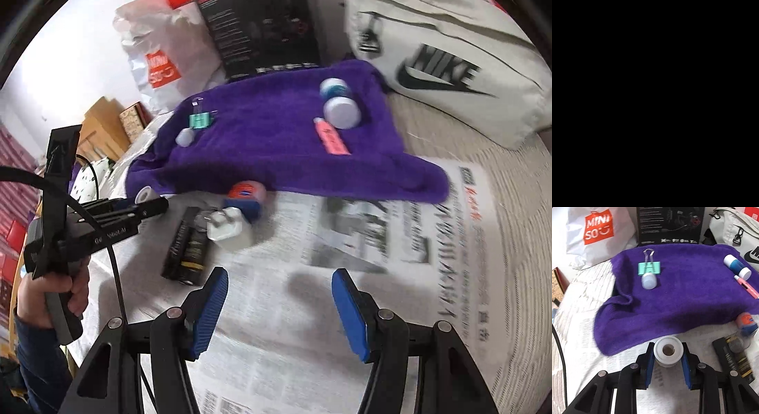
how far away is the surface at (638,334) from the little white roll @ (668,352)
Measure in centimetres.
4.0
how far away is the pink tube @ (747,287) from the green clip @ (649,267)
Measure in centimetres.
21.6
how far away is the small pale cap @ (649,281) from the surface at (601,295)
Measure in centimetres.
10.5
